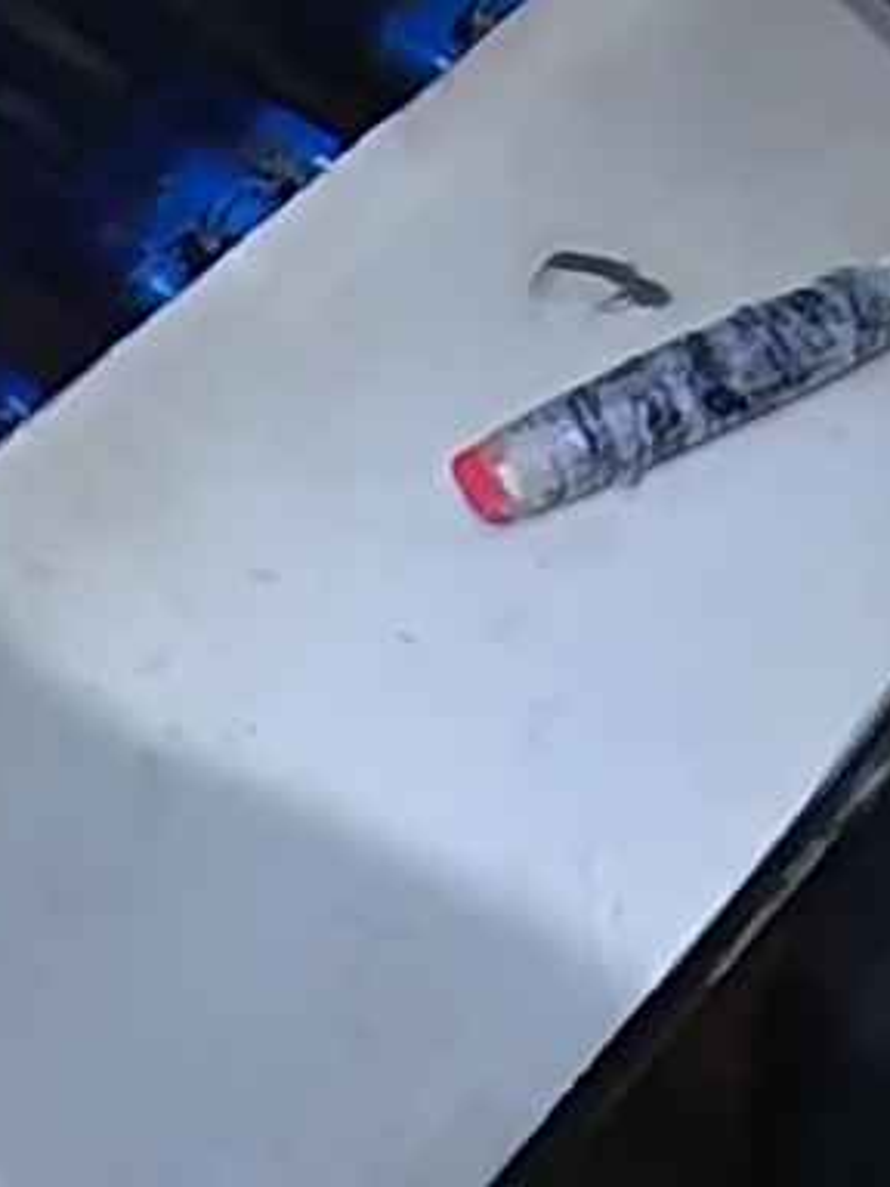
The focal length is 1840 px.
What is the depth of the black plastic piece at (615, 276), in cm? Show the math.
Endpoints: (538, 267), (672, 300)
Actual size ≈ 4.0 cm
Apparent size = √((672 − 538)² + (300 − 267)²) = 138 px
Depth = focal length × actual size ÷ apparent size = 1840 × 4.0 ÷ 138 = 53.3 cm
